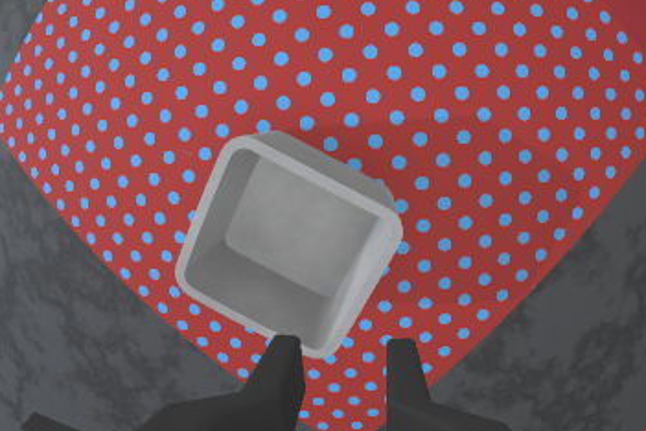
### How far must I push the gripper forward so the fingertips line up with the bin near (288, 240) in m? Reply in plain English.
The bin: 0.183 meters.

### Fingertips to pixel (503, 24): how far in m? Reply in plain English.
0.251 meters, roughly.

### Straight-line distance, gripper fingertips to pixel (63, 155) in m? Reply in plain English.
I'd put it at 0.318 meters.

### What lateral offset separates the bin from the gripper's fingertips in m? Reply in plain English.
Around 0.059 meters to the left.

